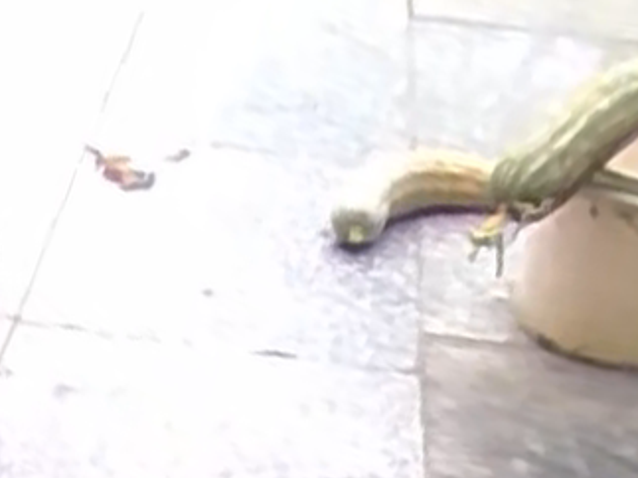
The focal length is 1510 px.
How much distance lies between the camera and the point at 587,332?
7.376ft

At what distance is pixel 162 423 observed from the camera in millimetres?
1746

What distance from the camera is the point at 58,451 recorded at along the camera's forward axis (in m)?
1.660

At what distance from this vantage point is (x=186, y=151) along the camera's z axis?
2499 millimetres

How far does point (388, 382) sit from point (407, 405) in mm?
45

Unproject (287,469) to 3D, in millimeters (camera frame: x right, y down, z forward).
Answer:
(-36, 262, 1705)

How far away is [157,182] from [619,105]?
724mm

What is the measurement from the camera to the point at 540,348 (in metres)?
2.077

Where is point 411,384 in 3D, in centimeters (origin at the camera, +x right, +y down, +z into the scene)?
(12.0, 18.8, 195.2)

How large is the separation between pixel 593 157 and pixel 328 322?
1.374 feet

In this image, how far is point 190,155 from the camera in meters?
2.499

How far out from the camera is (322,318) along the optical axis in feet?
6.870

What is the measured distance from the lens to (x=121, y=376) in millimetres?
1803

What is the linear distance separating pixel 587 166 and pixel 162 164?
748mm

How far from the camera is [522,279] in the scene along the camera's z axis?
7.306 feet

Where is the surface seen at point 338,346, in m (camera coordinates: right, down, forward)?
(0.026, 0.142, 1.985)
